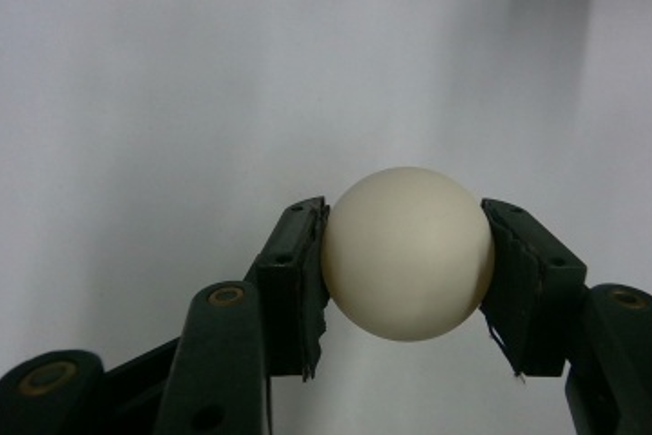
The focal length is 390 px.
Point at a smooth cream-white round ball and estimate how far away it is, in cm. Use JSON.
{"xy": [406, 254], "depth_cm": 7.0}
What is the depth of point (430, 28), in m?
0.18
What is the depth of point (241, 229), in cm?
16.4
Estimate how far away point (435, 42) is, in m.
0.18
